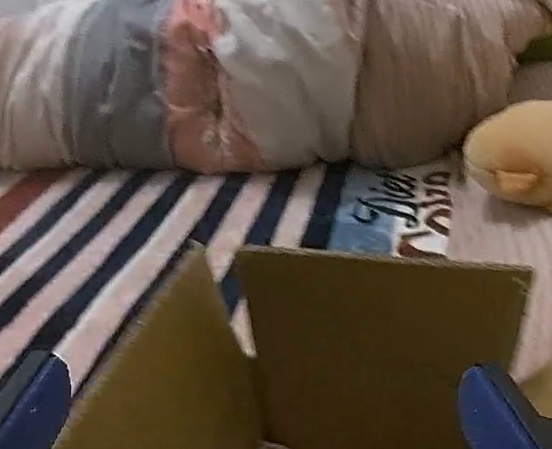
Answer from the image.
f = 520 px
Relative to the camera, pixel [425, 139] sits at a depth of 26.1 inches.
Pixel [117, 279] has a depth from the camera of 20.2 inches.
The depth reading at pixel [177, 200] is 25.9 inches.
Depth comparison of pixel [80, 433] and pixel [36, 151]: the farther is pixel [36, 151].
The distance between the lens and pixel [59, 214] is 25.0 inches.
